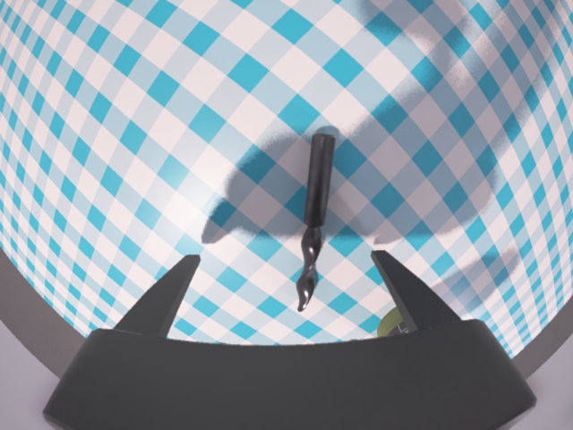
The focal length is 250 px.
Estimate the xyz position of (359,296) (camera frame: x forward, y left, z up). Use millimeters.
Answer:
(150, -46, -52)

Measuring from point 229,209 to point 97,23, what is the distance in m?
0.145

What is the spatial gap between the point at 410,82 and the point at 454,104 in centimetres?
2.9

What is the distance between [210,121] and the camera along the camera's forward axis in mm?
114

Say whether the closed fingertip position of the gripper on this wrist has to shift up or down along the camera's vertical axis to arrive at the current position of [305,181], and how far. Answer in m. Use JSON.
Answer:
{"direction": "up", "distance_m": 0.038}

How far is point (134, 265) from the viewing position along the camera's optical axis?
14.7 centimetres

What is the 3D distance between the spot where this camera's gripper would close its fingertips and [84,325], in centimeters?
22.7

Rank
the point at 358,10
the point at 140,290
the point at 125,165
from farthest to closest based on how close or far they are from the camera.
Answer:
the point at 140,290, the point at 125,165, the point at 358,10

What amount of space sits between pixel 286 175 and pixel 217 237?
2.05 inches

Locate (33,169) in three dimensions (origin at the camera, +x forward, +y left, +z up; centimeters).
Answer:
(12.2, 19.5, 3.5)

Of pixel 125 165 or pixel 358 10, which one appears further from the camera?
pixel 125 165

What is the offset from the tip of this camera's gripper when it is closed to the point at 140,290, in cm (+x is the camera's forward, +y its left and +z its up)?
(2.6, 10.4, -3.3)

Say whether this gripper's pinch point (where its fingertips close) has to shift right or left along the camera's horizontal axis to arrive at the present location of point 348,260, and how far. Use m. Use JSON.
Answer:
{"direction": "right", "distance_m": 0.036}

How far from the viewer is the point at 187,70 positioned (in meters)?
0.104

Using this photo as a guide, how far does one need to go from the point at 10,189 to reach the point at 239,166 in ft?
0.743

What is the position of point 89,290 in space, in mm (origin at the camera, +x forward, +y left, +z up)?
(160, 164, -63)

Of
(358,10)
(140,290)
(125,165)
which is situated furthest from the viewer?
(140,290)

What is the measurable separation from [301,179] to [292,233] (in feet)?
0.097

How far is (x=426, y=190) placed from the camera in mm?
124

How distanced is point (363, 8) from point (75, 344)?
2.863m

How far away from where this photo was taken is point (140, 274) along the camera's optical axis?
14.9 centimetres

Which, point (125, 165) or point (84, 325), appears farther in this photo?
point (84, 325)

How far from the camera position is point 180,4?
0.090 metres

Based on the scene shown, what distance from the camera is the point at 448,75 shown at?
3.95 inches

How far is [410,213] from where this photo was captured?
0.129 metres

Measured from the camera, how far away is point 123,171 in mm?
124
